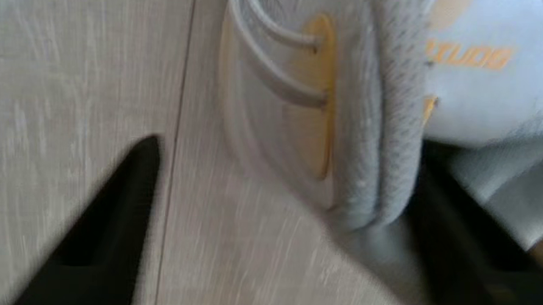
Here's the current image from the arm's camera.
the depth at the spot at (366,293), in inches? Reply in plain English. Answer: The distance between the lens and the spot at (366,293) is 11.4 in.
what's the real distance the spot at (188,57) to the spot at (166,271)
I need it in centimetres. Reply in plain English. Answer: The spot at (188,57) and the spot at (166,271) sit about 12.6 cm from each other.
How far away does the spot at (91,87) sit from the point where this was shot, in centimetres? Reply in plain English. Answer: The spot at (91,87) has a depth from the camera of 16.9 cm.
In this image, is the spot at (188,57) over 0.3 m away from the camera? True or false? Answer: false
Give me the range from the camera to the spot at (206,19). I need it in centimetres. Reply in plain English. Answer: The estimated depth of the spot at (206,19) from the camera is 17.1 cm.
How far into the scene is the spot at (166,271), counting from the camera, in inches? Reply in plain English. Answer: In this image, the depth of the spot at (166,271) is roughly 8.9 in.
